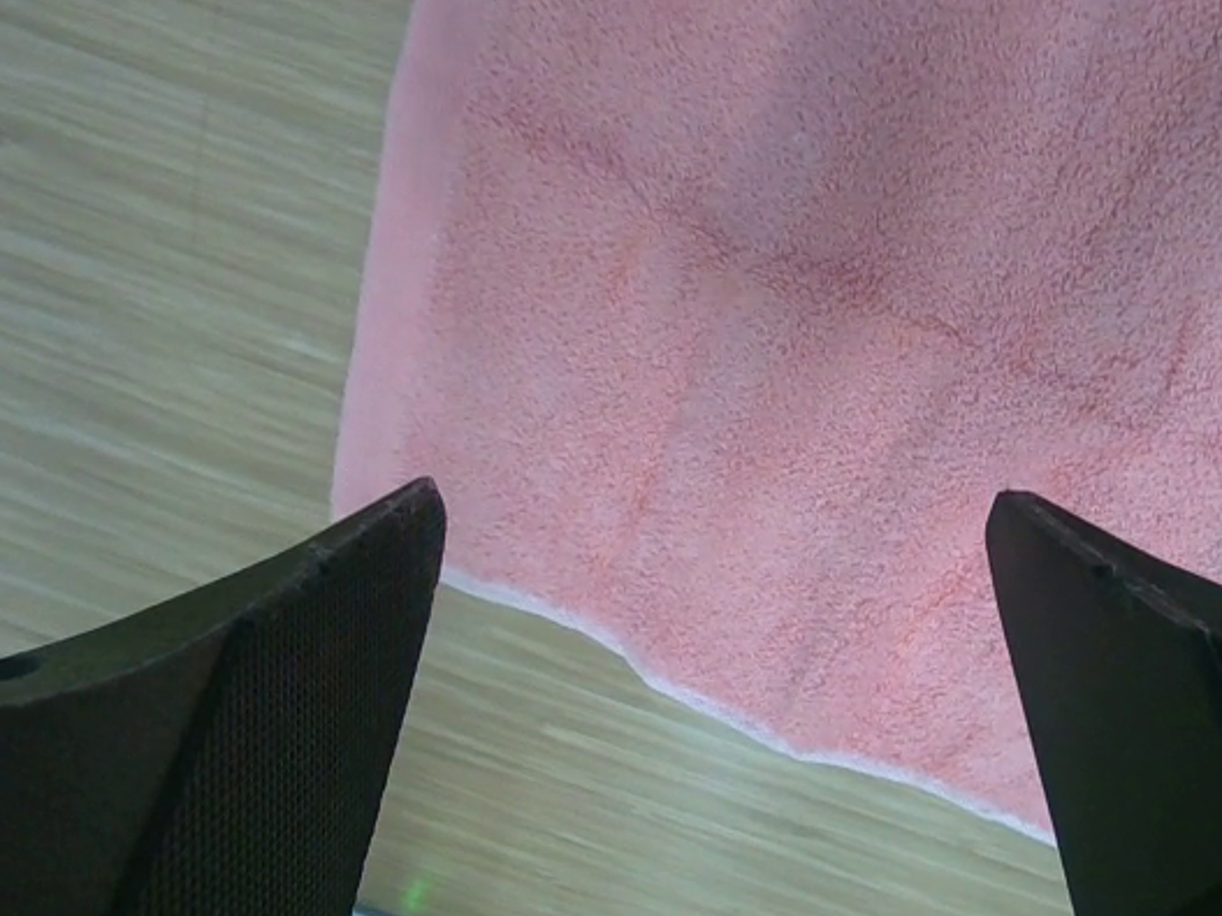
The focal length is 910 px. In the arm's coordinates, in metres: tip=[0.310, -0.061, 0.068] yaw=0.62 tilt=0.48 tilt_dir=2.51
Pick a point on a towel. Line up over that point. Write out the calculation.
Towel: at (852, 184)
Going straight down, the gripper lands at: (768, 377)
Gap right in the picture ~ 0.016 m
Gap up in the picture ~ 0.043 m
Picture right, in the arm's axes = (cos(yaw), sin(yaw)) = (cos(0.62), sin(0.62)) = (0.814, 0.581)
Picture up, in the arm's axes = (-sin(yaw), cos(yaw)) = (-0.581, 0.814)
Move = gap right * picture right + gap up * picture up = 0.016 * (0.814, 0.581) + 0.043 * (-0.581, 0.814) = (-0.012, 0.044) m
Goal = tip + move = (0.310, -0.061) + (-0.012, 0.044) = (0.298, -0.017) m
Distance to move = sqrt((-0.012)**2 + 0.044**2) = 0.046 m
Already lined up (within 0.02 m)? 0.046 >= 0.02, so no
